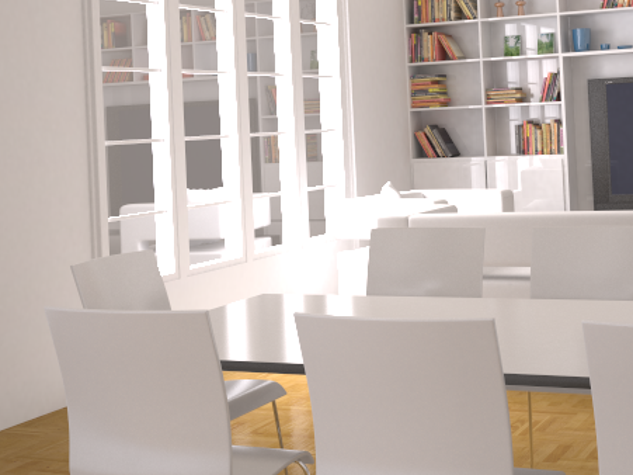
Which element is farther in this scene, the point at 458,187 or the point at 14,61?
the point at 458,187

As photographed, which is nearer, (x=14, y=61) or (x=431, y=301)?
(x=431, y=301)

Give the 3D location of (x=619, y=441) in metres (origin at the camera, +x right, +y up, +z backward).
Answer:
(0.63, -0.42, -2.63)

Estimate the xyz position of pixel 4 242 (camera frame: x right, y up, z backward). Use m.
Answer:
(-1.47, -0.02, -5.92)

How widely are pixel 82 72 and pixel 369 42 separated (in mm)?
3821

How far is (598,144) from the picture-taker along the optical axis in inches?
396

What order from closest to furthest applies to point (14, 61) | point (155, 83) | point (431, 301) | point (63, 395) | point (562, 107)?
1. point (431, 301)
2. point (14, 61)
3. point (63, 395)
4. point (155, 83)
5. point (562, 107)

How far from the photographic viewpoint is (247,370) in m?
3.41

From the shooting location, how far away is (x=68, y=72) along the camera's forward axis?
20.7ft

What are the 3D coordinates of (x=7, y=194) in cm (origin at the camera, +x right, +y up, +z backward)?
(-146, 21, -593)

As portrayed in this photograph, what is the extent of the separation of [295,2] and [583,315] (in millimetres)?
5188

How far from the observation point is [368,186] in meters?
9.76

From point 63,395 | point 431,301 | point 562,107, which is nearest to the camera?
point 431,301

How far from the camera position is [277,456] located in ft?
11.1

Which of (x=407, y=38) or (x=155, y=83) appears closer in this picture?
(x=155, y=83)

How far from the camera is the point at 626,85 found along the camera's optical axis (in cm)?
992

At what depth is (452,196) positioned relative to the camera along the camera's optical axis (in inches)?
347

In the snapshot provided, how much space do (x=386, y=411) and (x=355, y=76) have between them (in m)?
6.93

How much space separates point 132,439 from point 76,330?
30 cm

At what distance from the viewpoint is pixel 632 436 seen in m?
2.61

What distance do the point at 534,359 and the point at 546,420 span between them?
2447 mm

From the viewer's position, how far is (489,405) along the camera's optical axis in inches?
108

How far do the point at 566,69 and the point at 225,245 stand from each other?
366 centimetres
